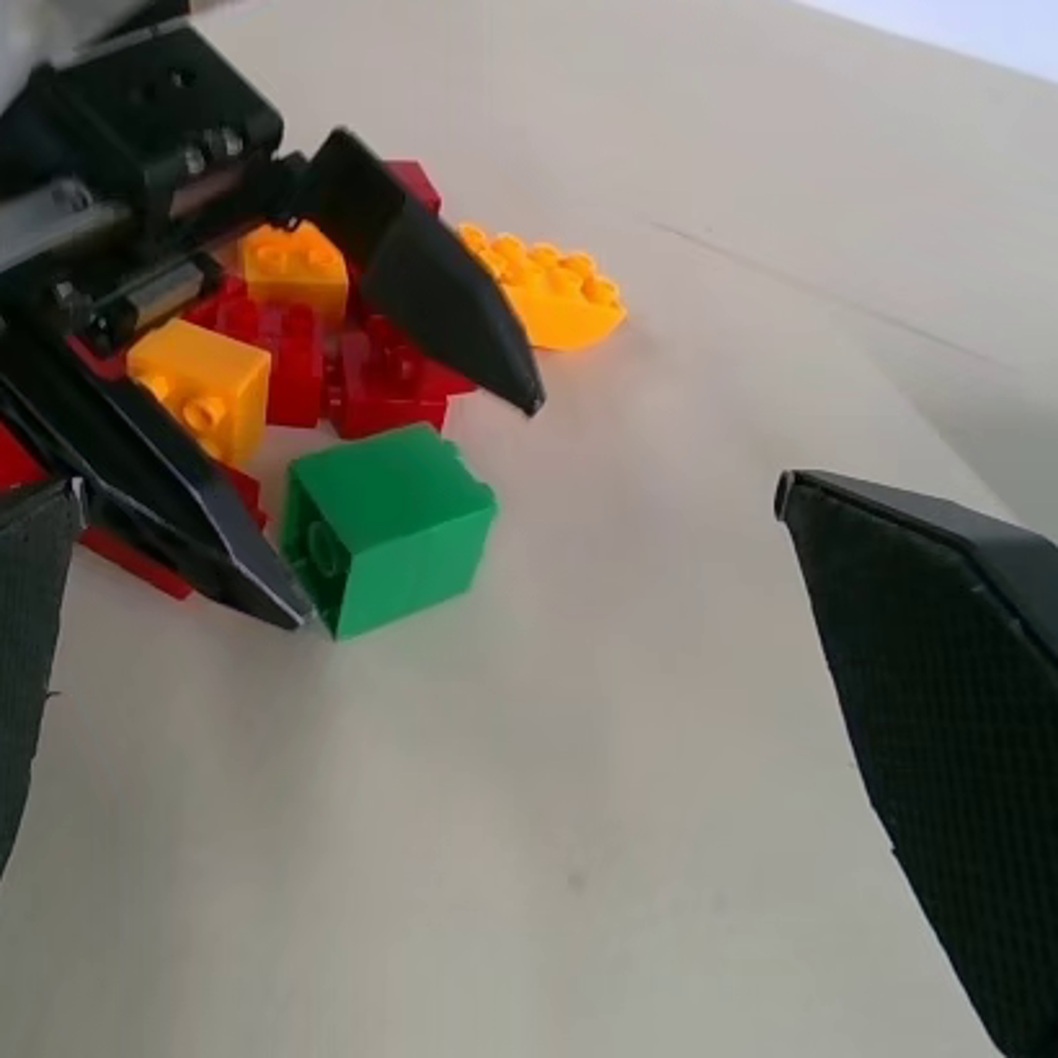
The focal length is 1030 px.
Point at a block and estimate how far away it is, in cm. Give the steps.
Location: (390, 530)
Edge pixels: (355, 442), (423, 607)
Apparent size = sqrt((423 - 355)^2 + (607 - 442)^2) = 178 px
Actual size: about 4.0 cm
Distance from the camera = focal length * actual size / apparent size = 1030 * 4.0 / 178 = 23.1 cm
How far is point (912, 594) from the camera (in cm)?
7.9
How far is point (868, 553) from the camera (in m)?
0.086
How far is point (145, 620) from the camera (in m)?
0.218
